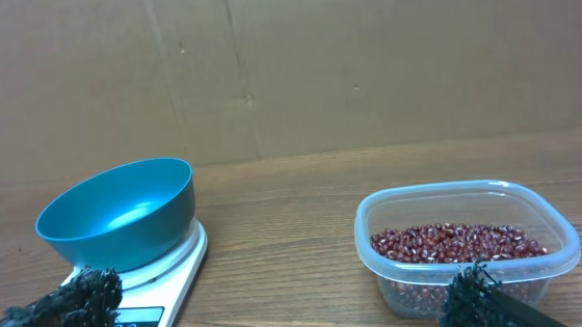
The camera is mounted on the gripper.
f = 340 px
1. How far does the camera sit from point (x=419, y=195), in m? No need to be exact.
0.33 m.
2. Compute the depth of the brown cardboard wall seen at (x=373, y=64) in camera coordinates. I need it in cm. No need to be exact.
56 cm.
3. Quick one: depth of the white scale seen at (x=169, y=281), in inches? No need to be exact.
14 in.
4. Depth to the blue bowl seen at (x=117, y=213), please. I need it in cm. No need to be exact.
44 cm.
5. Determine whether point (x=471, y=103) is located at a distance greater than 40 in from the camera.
No.
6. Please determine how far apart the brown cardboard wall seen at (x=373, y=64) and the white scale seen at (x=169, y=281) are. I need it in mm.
441 mm.
